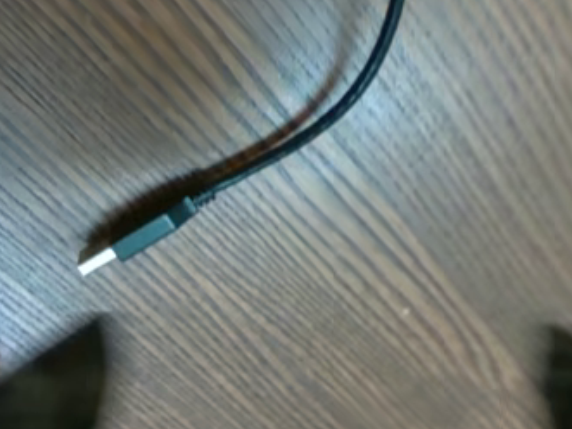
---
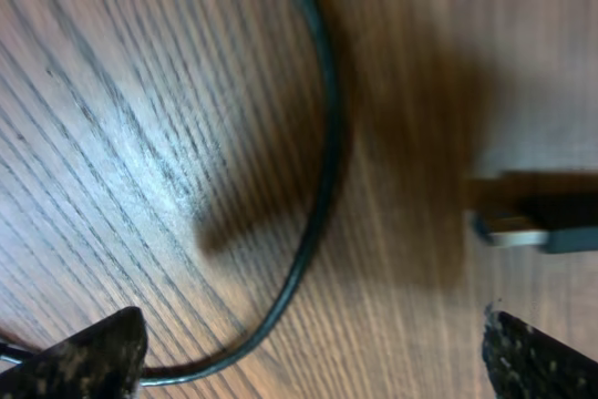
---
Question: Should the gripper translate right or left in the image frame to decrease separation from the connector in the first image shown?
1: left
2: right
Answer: 1: left

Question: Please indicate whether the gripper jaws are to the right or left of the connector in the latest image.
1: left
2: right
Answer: 1: left

